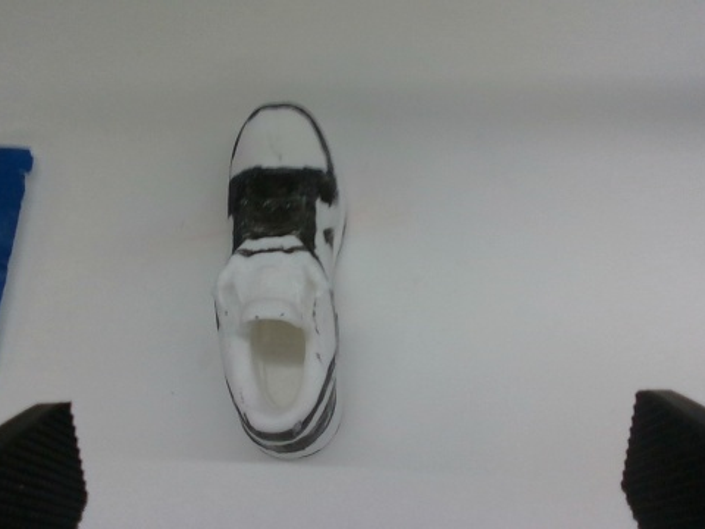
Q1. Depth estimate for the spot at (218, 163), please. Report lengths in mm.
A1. approximately 352 millimetres

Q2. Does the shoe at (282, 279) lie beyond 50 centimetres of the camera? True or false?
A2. false

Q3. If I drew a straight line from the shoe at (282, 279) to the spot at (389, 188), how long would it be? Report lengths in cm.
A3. approximately 10.7 centimetres

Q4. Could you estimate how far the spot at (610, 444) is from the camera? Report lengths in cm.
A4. approximately 30.4 centimetres

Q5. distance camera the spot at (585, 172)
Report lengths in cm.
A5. approximately 34.0 centimetres

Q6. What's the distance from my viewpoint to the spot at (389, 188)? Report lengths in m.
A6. approximately 0.342 metres

